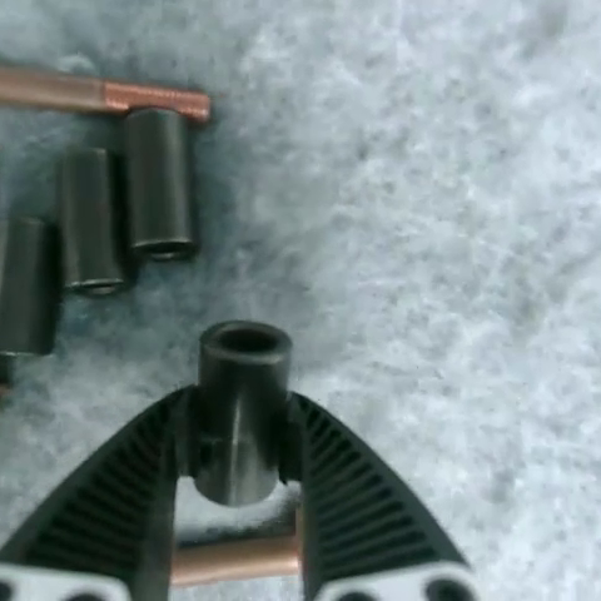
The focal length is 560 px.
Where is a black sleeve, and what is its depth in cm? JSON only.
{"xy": [244, 374], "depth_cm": 11.0}
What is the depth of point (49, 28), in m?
0.15
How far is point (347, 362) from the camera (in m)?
0.15
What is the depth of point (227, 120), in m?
0.15
